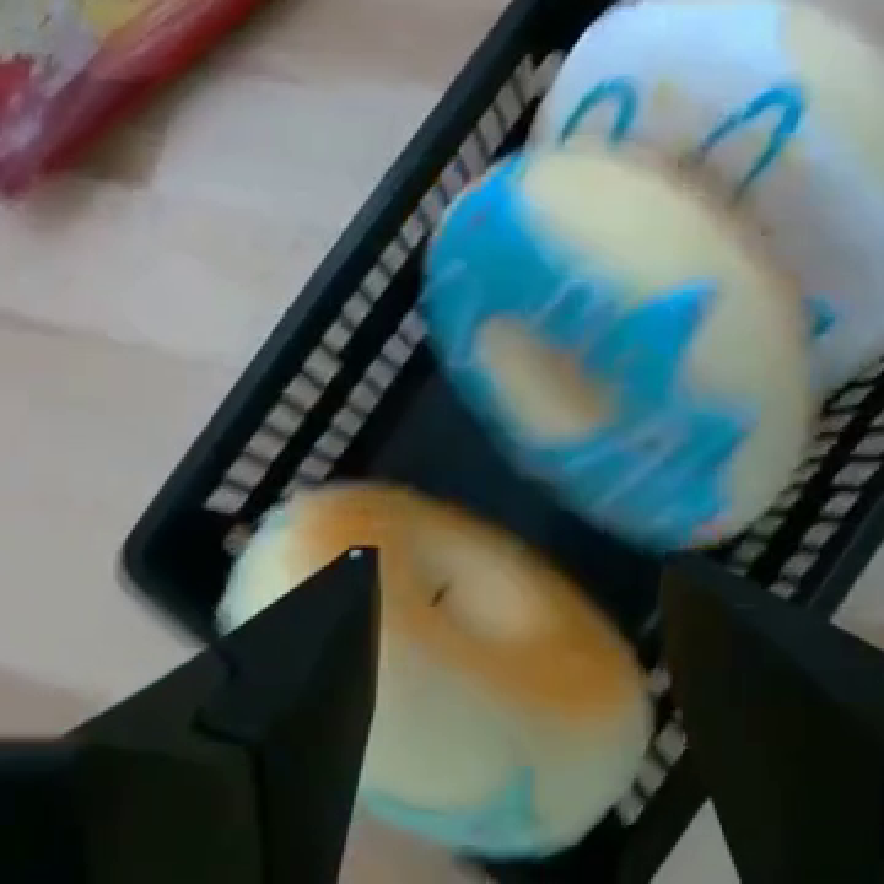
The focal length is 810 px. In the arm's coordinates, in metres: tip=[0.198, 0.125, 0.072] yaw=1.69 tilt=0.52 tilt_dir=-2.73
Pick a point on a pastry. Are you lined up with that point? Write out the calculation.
Pastry: pixel (472, 624)
Where the gripper would land: (544, 573)
Gap right in the image ≈ -0.011 m
Gap up in the image ≈ -0.008 m
Image right, in the arm's axes = (cos(yaw), sin(yaw)) = (cos(1.69), sin(1.69)) = (-0.119, 0.993)
Image up, in the arm's axes = (-sin(yaw), cos(yaw)) = (-0.993, -0.119)
Move = gap right · image right + gap up · image up = -0.011 · (-0.119, 0.993) + (-0.008) · (-0.993, -0.119) = (0.009, -0.010) m
New position = tip + move = (0.198, 0.125) + (0.009, -0.010) = (0.207, 0.115) m
Length of the move = √(0.009² + (-0.010)²) = 0.013 m
Lined up (within 0.02 m)? 0.013 < 0.02, so yes
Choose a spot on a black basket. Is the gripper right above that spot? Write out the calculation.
Black basket: pixel (276, 443)
Where the gripper would land: (544, 573)
Gap right in the image ≈ -0.057 m
Gap up in the image ≈ 0.028 m
Image right, in the arm's axes = (cos(yaw), sin(yaw)) = (cos(1.69), sin(1.69)) = (-0.119, 0.993)
Image up, in the arm's axes = (-sin(yaw), cos(yaw)) = (-0.993, -0.119)
Move = gap right · image right + gap up · image up = -0.057 · (-0.119, 0.993) + 0.028 · (-0.993, -0.119) = (-0.021, -0.060) m
New position = tip + move = (0.198, 0.125) + (-0.021, -0.060) = (0.177, 0.065) m
Length of the move = √((-0.021)² + (-0.060)²) = 0.064 m
Lined up (within 0.02 m)? 0.064 ≥ 0.02, so no
